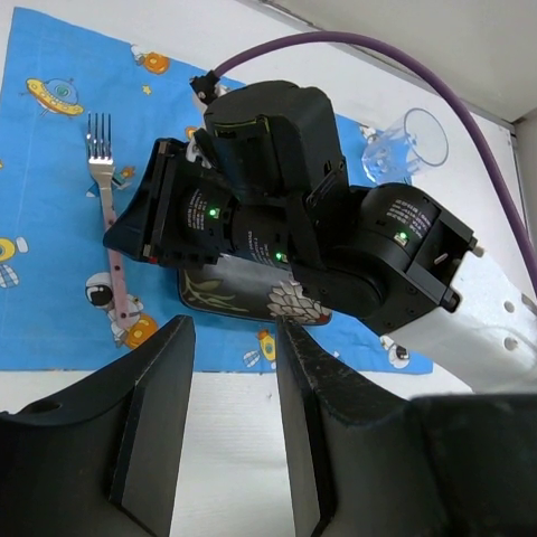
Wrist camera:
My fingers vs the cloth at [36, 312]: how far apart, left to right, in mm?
Left: 180 mm.
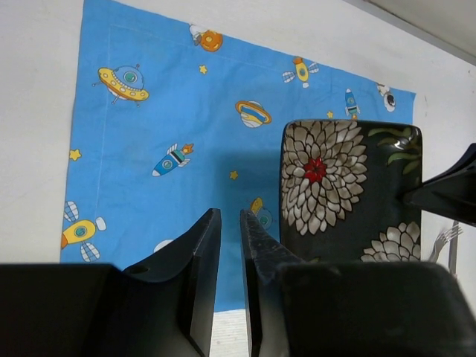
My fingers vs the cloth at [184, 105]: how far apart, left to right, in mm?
Left: 62 mm.
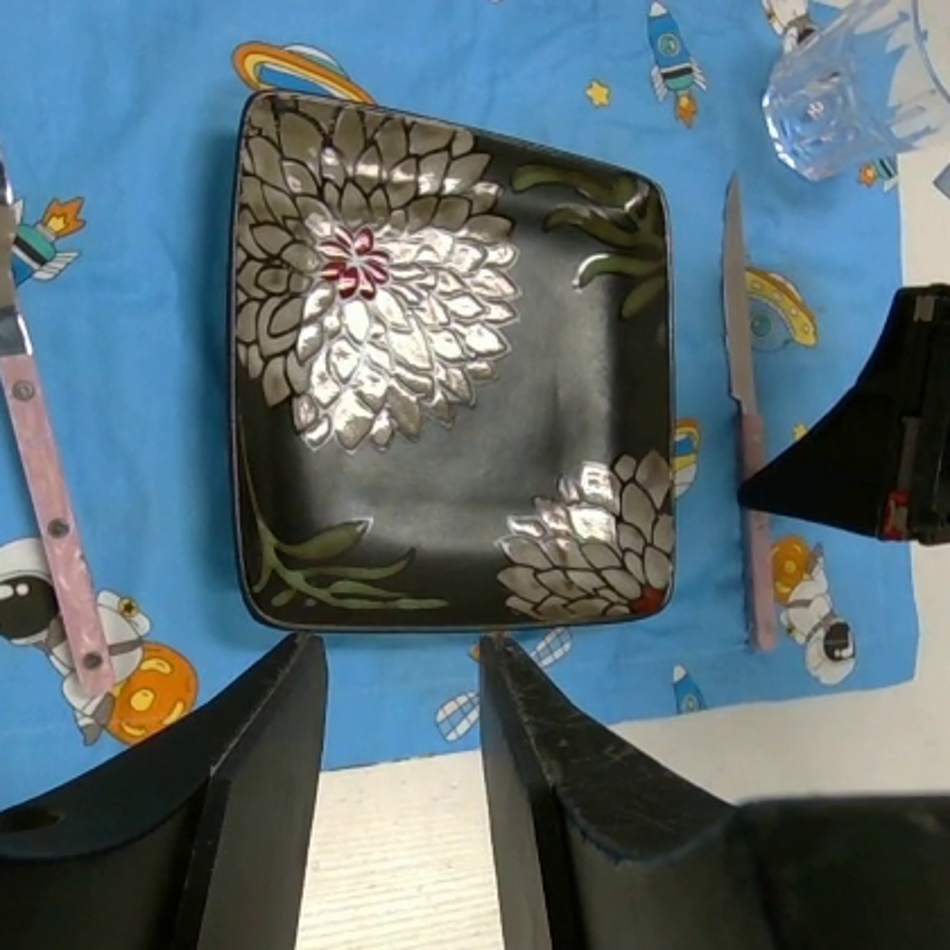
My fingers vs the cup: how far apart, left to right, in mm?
Right: 209 mm.
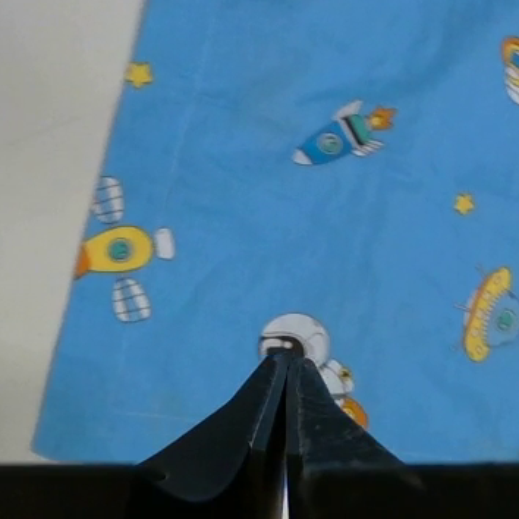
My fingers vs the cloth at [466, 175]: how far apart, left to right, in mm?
Right: 95 mm.
